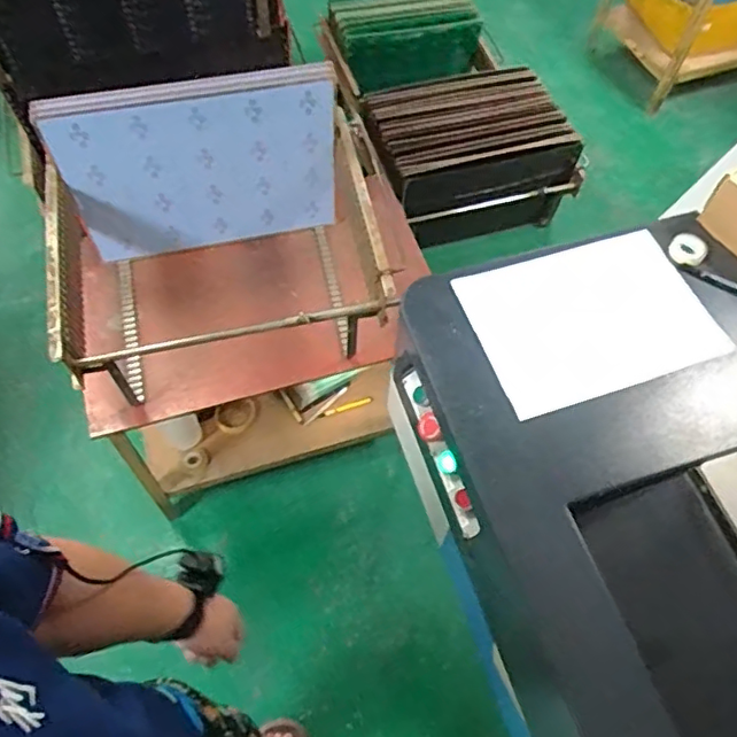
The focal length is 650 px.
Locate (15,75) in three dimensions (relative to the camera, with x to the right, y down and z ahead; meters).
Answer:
(-0.661, -0.549, 1.208)

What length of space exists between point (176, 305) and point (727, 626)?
3.280 ft

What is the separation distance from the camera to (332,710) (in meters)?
1.30

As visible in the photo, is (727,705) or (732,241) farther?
(732,241)

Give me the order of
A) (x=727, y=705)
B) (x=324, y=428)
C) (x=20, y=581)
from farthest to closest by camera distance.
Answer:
(x=324, y=428), (x=727, y=705), (x=20, y=581)

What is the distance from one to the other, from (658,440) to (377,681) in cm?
88.5

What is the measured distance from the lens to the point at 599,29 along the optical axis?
2226mm

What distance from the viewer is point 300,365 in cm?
112.2

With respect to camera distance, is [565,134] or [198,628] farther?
[565,134]

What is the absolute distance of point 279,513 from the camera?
62.26 inches

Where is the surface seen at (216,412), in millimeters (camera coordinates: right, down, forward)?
(-341, 99, 1449)

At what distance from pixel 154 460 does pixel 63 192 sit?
60.2 centimetres

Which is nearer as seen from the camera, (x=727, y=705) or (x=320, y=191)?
(x=727, y=705)

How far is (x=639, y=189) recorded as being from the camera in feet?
6.65

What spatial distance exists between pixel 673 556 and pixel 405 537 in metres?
0.86

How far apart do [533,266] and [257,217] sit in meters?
0.56

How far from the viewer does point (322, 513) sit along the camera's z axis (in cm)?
156.9

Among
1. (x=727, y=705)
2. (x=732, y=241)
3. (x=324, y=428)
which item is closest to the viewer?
(x=727, y=705)

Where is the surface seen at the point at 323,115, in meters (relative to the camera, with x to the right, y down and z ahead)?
(-0.074, -0.410, 1.047)

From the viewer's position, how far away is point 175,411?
3.548 ft

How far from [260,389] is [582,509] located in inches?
23.14

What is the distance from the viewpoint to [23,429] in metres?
1.69

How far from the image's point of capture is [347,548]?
1511mm
